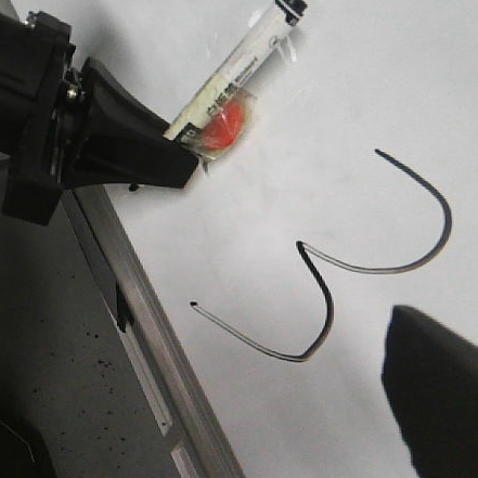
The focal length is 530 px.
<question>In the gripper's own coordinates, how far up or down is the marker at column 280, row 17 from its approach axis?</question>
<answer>up: 2.6 inches</answer>
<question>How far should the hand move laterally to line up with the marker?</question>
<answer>right: 1.9 inches</answer>
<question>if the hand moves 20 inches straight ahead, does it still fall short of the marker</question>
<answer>no</answer>
